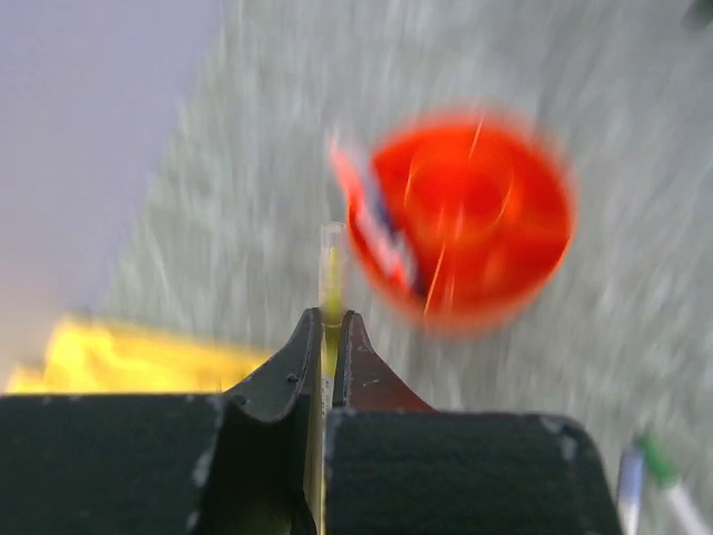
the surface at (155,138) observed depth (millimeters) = 471
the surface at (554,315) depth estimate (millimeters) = 343
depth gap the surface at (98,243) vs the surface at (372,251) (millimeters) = 116
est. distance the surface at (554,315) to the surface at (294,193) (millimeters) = 256
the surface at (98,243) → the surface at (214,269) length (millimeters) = 120
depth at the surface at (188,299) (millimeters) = 407
